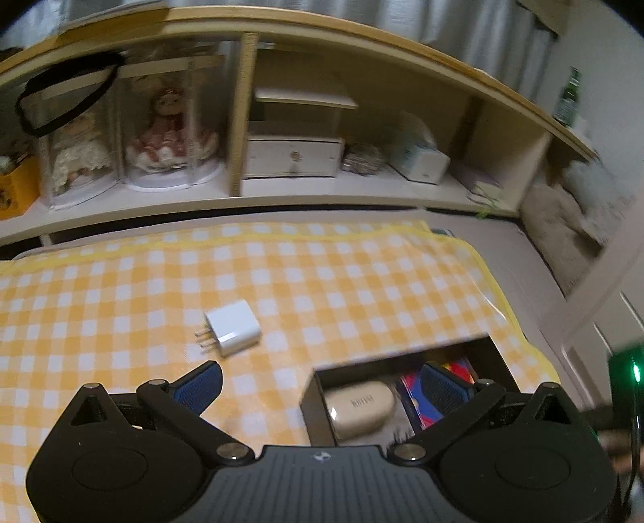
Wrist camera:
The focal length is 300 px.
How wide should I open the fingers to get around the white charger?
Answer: The width of the white charger is 0.04 meters.
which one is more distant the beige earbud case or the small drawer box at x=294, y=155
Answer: Between the beige earbud case and the small drawer box at x=294, y=155, the more distant from the lens is the small drawer box.
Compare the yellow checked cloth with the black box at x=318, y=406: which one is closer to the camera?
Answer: Looking at the yellow checked cloth and the black box at x=318, y=406, what sits nearer the lens is the black box.
